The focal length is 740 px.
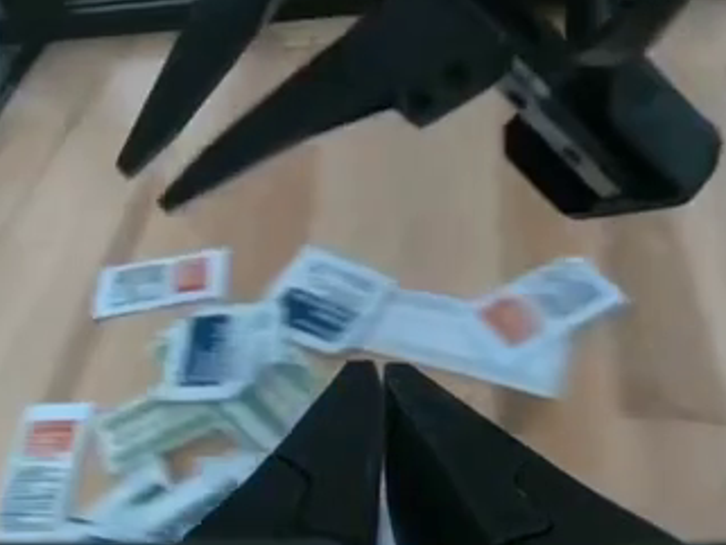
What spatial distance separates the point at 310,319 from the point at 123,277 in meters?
0.10

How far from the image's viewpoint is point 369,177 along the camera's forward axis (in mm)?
374

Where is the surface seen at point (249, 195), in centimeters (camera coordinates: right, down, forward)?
(-5.9, -4.0, 37.8)

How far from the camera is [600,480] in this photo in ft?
0.84

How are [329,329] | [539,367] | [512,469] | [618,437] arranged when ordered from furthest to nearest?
[329,329] > [539,367] > [618,437] > [512,469]

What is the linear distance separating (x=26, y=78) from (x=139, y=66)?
8.4cm

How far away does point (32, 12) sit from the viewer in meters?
0.50

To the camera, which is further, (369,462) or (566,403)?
(566,403)

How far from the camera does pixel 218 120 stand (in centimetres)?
42.4

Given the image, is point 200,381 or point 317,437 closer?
point 317,437

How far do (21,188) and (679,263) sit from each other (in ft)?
1.13

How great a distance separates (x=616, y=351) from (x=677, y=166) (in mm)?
141

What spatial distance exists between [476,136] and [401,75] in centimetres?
23.0

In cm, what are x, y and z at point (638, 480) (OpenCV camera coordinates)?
(9.3, 7.0, 25.6)

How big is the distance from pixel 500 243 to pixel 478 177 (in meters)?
0.04

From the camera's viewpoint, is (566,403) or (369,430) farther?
(566,403)

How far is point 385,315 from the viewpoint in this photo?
1.033ft

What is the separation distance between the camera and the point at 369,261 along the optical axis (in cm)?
33.7

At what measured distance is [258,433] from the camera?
0.28 meters

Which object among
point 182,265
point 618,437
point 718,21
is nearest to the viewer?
point 618,437

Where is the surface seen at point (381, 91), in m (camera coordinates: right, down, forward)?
(0.004, -0.040, 0.161)

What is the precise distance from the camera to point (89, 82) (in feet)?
1.55

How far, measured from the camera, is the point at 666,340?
290mm
